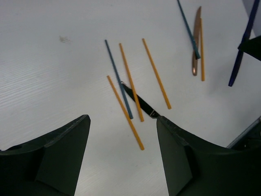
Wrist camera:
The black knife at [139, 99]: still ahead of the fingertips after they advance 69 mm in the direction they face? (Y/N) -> Y.
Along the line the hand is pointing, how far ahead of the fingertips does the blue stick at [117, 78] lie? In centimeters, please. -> Roughly 18.4 cm.
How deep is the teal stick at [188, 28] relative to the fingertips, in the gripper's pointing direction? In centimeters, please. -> Approx. 35.3 cm.
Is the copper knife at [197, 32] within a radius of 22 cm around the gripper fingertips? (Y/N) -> N.
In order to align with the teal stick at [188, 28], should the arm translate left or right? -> Right for the teal stick at [188, 28].
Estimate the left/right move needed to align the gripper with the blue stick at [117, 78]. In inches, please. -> Close to 0.8 in left.
